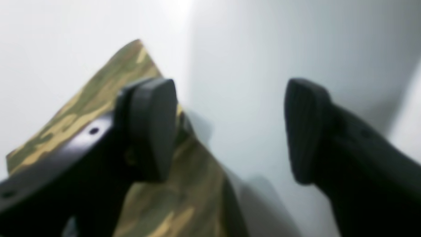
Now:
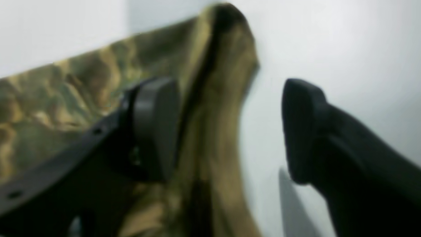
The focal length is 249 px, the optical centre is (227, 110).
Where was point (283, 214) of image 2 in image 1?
out of view
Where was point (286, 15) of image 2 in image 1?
out of view
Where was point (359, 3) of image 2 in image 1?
out of view
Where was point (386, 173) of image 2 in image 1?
on the gripper
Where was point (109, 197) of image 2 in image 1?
on the gripper
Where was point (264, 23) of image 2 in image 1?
out of view
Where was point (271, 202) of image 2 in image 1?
out of view
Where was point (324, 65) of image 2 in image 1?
out of view
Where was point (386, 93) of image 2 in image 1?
out of view
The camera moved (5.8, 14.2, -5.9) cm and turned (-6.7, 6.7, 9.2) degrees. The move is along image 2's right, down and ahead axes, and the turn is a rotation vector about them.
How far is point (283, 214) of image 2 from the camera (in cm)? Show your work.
Match in image 1: out of view, so can't triangulate
Estimated depth: about 17.0 cm
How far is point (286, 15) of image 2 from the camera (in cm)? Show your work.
Match in image 1: out of view, so can't triangulate
Estimated depth: about 19.1 cm
